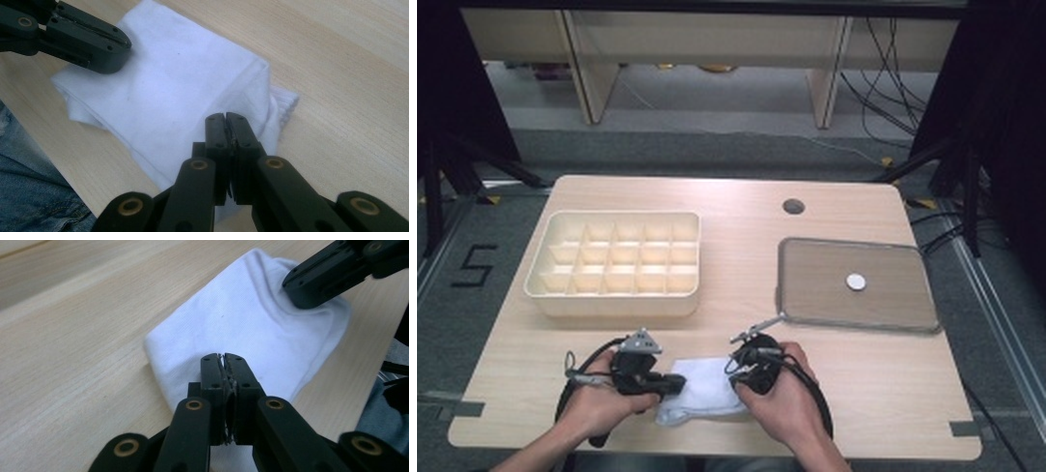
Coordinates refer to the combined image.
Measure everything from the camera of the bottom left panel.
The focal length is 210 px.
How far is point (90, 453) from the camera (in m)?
0.096
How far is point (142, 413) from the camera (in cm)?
11.0
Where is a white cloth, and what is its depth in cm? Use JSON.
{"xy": [251, 322], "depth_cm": 14.7}
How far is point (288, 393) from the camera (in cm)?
12.8
